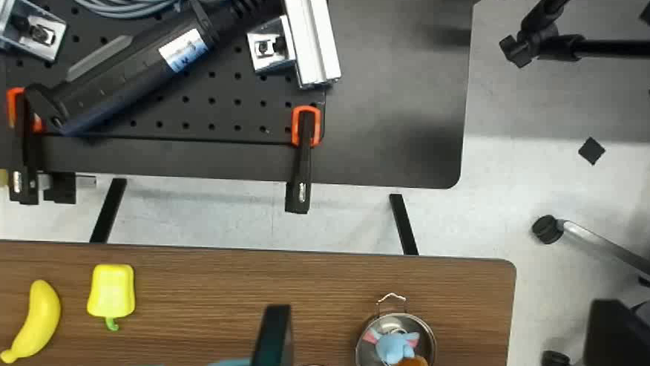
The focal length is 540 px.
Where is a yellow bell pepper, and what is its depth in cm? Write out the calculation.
Pixel: (113, 291)
Edge pixels: (110, 264), (110, 329)
Span in the image = 329 - 264 = 65 px
Real span ≈ 7.6 cm
Depth = focal length · real span / span in the image = 540 · 7.6 / 65 = 63.1 cm
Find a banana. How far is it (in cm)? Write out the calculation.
Pixel: (42, 318)
Edge pixels: (20, 358), (52, 286)
Span in the image = √((52 - 20)² + (358 - 286)²) = 79 px
Real span ≈ 8.7 cm
Depth = focal length · real span / span in the image = 540 · 8.7 / 79 = 59.5 cm
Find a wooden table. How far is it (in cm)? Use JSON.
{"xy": [194, 315], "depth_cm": 64.1}
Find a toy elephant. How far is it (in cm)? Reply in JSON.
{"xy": [404, 361], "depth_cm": 66.1}
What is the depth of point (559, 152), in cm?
146.6
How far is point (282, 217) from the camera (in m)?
1.42
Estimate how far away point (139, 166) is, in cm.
60.3
